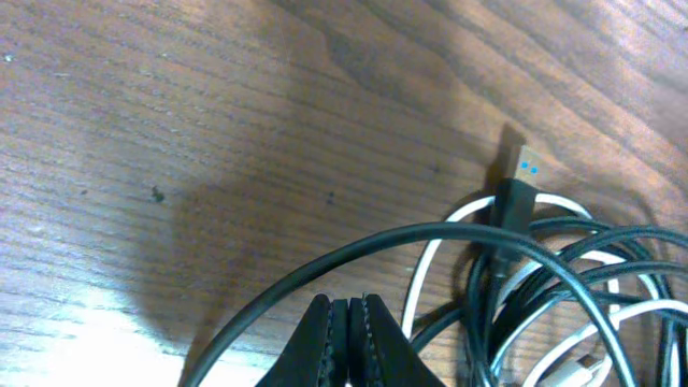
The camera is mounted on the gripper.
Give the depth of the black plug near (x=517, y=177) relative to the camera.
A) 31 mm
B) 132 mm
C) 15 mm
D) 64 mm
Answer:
B
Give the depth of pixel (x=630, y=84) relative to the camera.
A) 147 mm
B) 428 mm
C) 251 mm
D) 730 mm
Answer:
A
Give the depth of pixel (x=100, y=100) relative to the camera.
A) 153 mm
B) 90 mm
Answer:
B
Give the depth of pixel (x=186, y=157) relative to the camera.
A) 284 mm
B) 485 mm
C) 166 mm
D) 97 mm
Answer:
D
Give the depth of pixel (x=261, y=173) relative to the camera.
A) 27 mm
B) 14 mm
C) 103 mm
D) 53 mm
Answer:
C
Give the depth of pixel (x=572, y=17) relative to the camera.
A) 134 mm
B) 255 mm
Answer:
A
